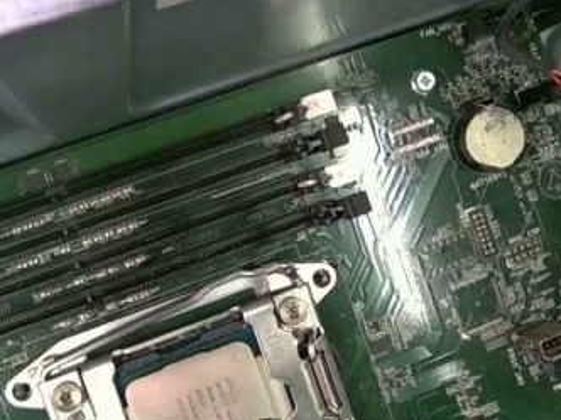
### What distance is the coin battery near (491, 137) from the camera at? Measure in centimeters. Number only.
21.5

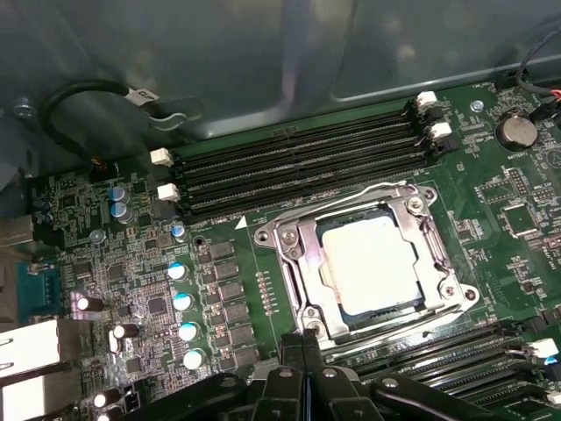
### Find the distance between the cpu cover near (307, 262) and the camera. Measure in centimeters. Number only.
17.2

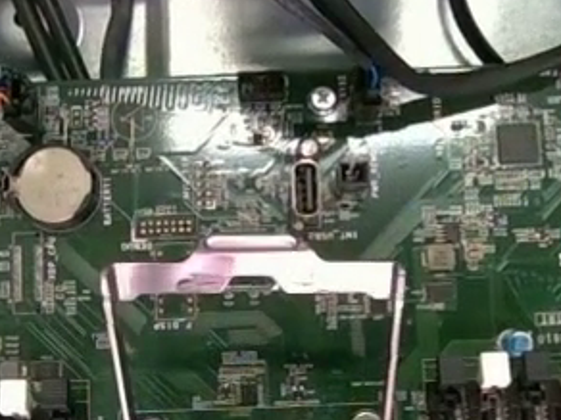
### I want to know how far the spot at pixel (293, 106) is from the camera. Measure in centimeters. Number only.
21.0

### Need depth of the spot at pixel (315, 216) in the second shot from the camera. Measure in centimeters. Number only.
18.1

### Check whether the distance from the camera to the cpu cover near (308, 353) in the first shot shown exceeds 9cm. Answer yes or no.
yes

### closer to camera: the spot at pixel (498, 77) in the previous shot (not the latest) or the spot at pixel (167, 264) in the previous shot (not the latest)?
spot at pixel (167, 264) in the previous shot (not the latest)

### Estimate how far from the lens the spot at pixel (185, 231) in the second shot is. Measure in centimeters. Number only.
17.8

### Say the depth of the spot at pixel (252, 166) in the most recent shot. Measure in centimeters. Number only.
20.6

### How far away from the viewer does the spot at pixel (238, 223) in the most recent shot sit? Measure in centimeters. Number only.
20.3

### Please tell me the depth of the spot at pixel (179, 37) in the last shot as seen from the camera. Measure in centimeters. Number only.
22.9

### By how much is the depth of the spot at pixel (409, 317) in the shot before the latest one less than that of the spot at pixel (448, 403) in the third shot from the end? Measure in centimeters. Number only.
5.1

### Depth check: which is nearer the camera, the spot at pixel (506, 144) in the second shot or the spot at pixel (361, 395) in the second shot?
spot at pixel (361, 395) in the second shot

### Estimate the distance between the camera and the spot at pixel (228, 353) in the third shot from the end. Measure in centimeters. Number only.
19.3

